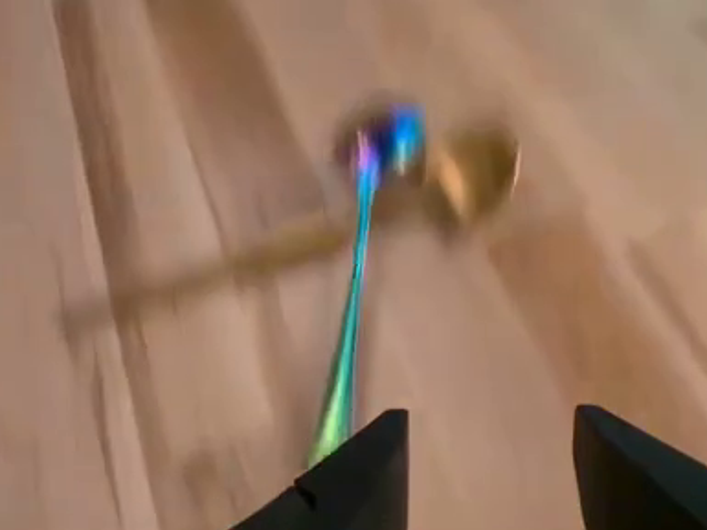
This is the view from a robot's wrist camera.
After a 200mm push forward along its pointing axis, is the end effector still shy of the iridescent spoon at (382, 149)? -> no
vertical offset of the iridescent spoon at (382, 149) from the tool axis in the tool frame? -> up: 41mm
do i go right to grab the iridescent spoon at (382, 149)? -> no
